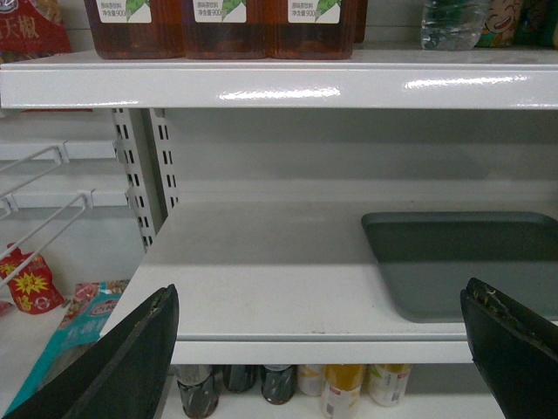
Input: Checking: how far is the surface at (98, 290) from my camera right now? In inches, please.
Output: Roughly 30.2 in
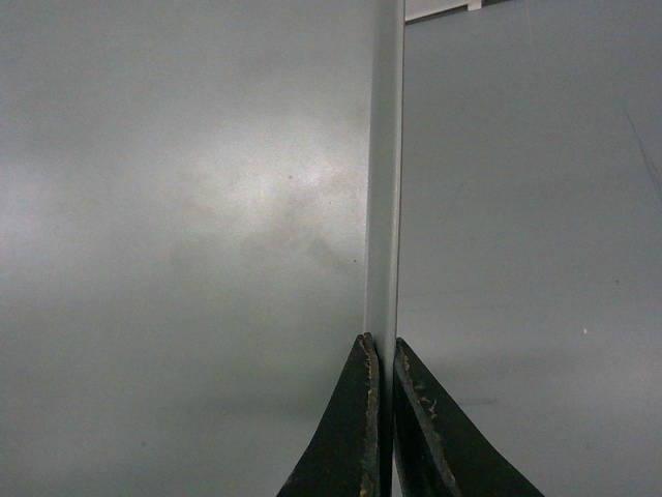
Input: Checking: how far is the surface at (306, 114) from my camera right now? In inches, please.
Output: Roughly 4.6 in
